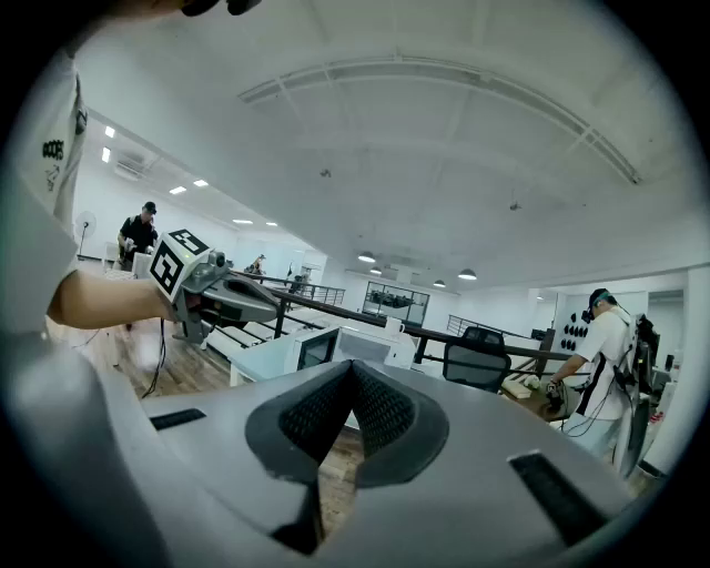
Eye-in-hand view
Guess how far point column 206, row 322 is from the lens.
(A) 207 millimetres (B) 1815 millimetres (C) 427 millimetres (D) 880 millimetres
(A) 207 millimetres
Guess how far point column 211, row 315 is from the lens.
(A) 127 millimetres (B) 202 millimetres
(B) 202 millimetres
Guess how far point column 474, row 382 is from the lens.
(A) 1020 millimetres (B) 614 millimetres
(A) 1020 millimetres
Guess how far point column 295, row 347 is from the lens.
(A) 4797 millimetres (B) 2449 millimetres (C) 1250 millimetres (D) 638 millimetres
(D) 638 millimetres
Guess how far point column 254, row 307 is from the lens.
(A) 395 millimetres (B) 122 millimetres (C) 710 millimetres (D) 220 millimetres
(D) 220 millimetres
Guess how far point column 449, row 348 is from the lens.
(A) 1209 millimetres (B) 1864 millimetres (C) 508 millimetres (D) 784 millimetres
(A) 1209 millimetres
